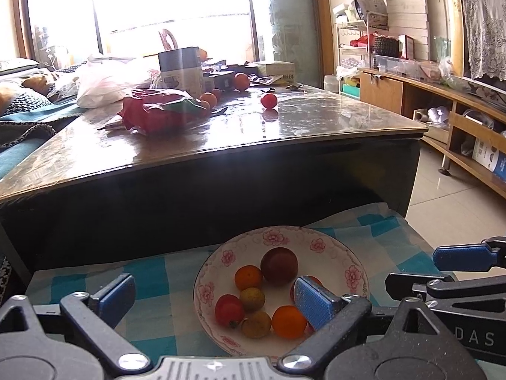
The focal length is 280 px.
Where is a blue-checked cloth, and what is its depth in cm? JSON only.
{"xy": [160, 324], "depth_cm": 28.4}
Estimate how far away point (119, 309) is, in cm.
12.0
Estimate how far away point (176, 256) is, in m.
0.352
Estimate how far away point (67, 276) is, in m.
0.343
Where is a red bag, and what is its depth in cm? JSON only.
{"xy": [150, 111], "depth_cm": 32.7}
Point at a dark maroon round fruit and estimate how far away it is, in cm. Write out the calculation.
Location: (279, 267)
Edges: (273, 248), (285, 283)
Size in pixels = √((285 - 273)² + (283 - 248)²) = 37 px
Physical size ≈ 4.0 cm
Depth = focal length × physical size / size in pixels = 280 × 4.0 / 37 = 30.3 cm
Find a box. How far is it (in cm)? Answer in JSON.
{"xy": [273, 68], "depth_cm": 72.4}
